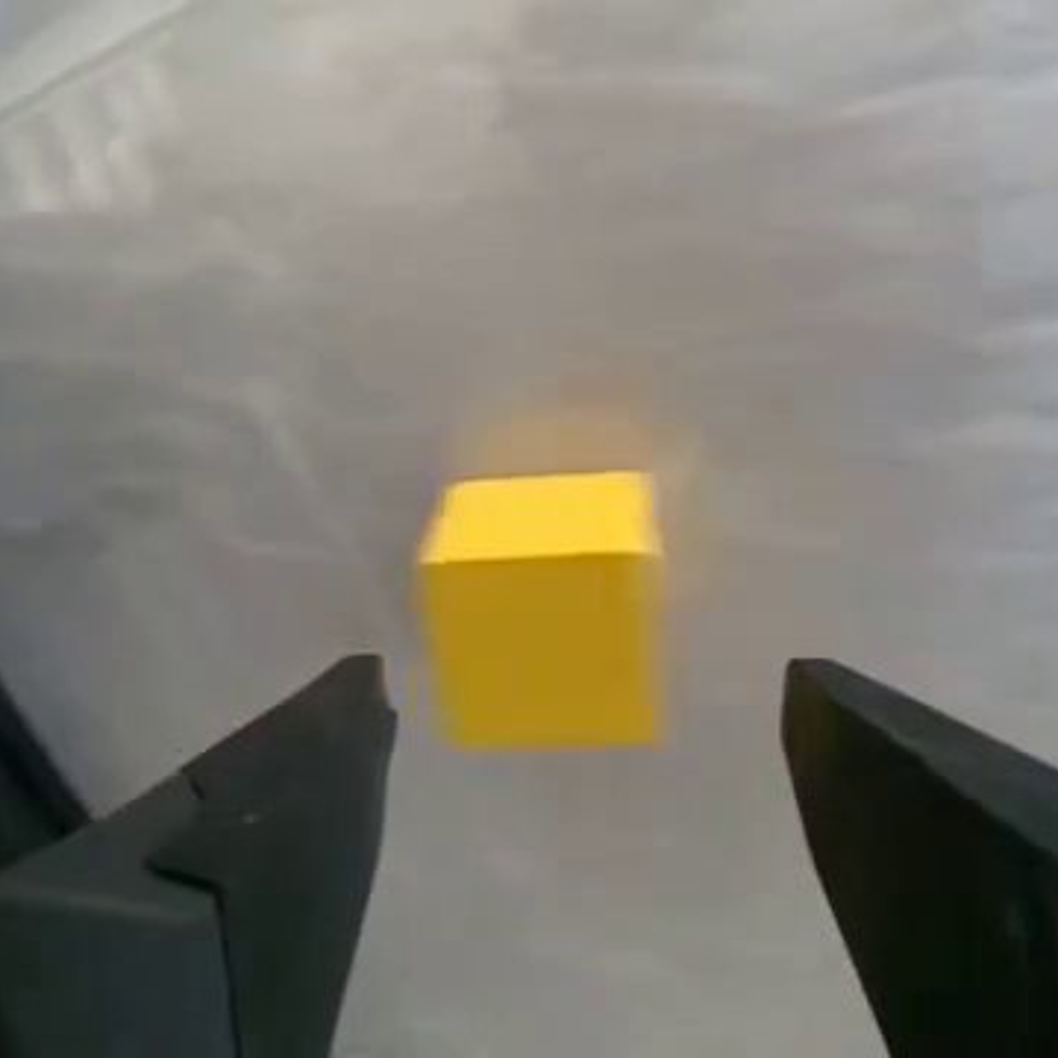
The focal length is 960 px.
The yellow block at pixel (539, 562) has a width of 2.9 cm.
From the lens, the yellow block at pixel (539, 562) is about 11.8 cm away.
